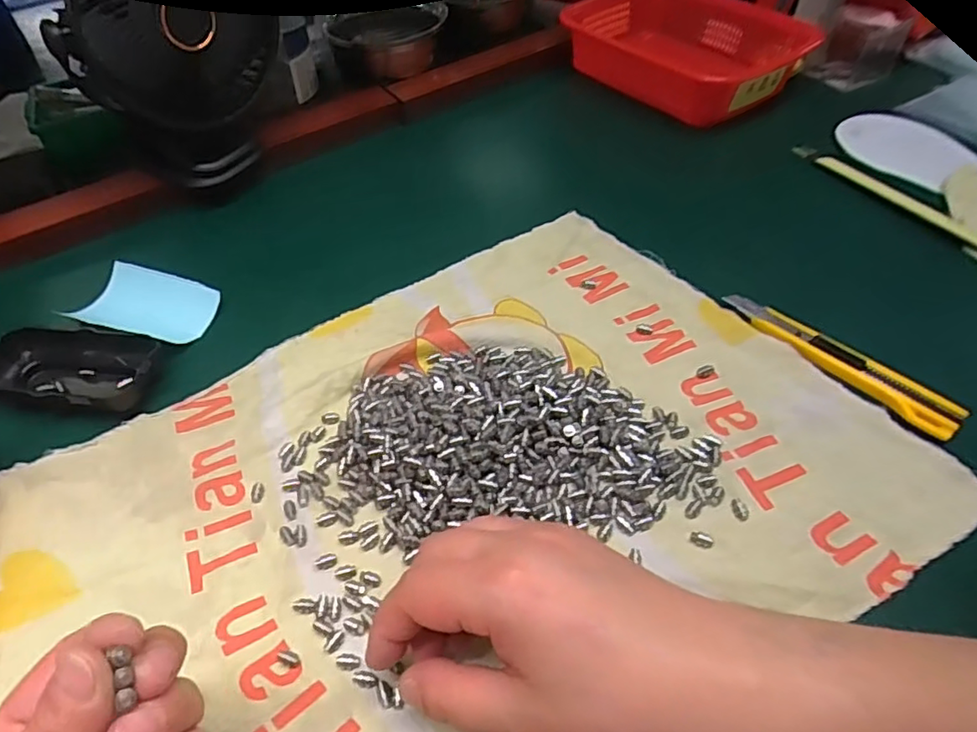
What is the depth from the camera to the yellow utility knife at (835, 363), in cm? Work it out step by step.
Edge pixels: (723, 300), (961, 427)
Physical size across the view ≈ 15.9 cm
Apparent size = √((961 - 723)² + (427 - 300)²) = 270 px
Focal length ≈ 600 px
Distance = focal length · physical size / apparent size = 600 · 15.9 / 270 = 35.3 cm
